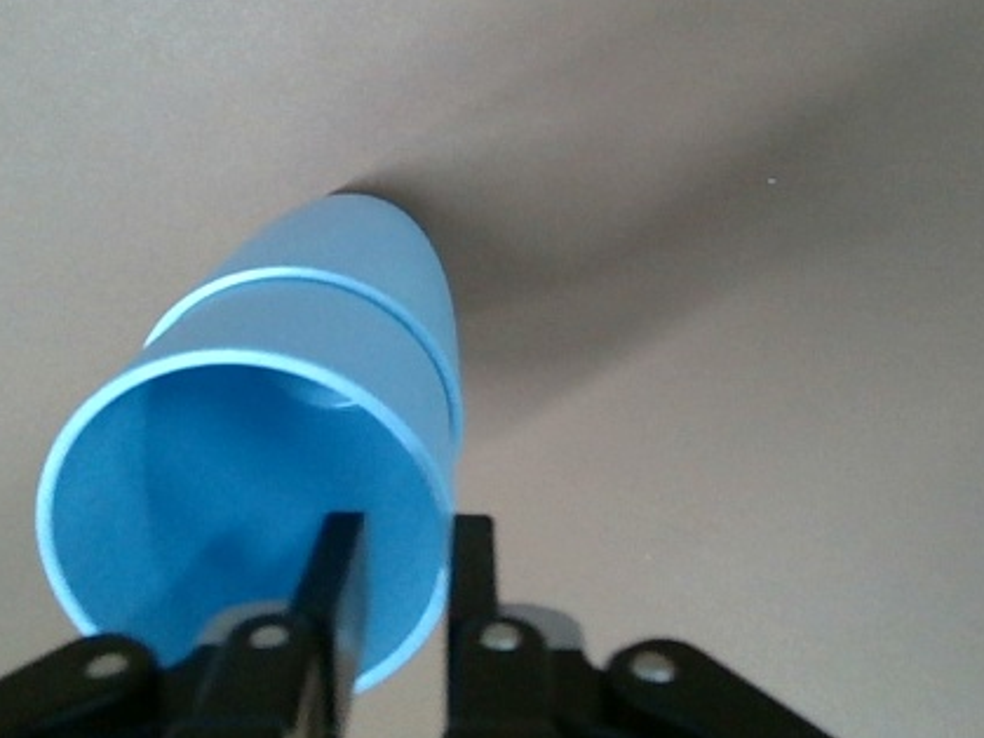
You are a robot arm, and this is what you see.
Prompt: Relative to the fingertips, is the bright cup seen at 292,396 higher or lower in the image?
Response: The bright cup seen at 292,396 is higher in the image.

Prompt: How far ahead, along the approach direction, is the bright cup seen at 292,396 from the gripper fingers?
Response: Close to 10.3 cm.

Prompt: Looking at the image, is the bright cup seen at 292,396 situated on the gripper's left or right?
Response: Left, no doubt.

